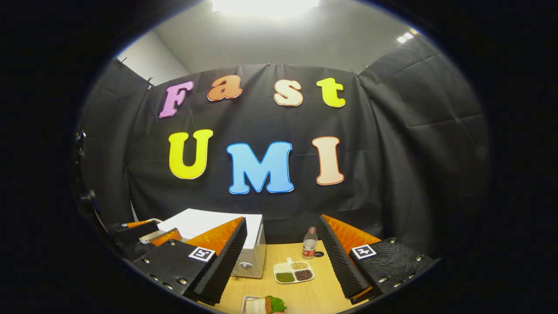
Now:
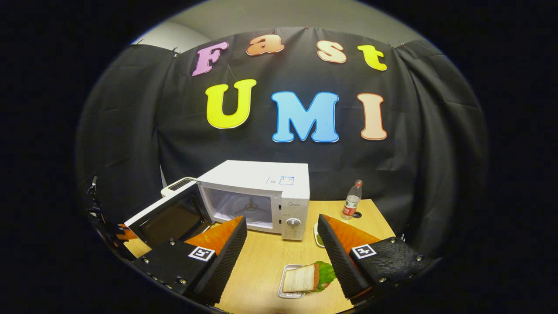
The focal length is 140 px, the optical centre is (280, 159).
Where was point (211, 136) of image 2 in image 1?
[175, 183]
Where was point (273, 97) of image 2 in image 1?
[229, 149]
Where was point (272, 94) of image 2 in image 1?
[227, 146]
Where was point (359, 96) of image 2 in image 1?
[314, 141]
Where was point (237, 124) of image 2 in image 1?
[196, 176]
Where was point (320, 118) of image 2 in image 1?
[273, 170]
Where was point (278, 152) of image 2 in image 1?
[235, 203]
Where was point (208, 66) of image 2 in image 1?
[173, 109]
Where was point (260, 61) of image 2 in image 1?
[219, 108]
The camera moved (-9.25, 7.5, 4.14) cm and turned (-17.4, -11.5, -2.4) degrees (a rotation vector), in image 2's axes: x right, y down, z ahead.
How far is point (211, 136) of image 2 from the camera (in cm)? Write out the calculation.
Match in image 1: (175, 183)
Lens distortion: too large to triangulate
Estimated depth ≈ 73.6 cm
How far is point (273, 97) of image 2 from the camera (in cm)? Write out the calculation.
Match in image 1: (229, 149)
Lens distortion: too large to triangulate
Estimated depth ≈ 65.9 cm
